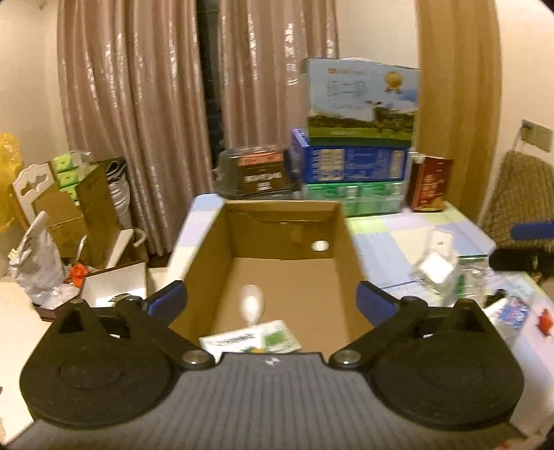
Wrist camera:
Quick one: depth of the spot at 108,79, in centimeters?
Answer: roughly 119.1 cm
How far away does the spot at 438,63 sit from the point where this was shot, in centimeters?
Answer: roughly 63.3 cm
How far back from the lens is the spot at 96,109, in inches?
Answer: roughly 51.2 in
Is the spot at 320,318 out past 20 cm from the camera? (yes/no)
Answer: yes
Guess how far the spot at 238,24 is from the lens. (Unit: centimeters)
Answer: roughly 121.2 cm
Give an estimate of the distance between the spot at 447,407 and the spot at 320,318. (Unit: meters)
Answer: roughly 0.369 m
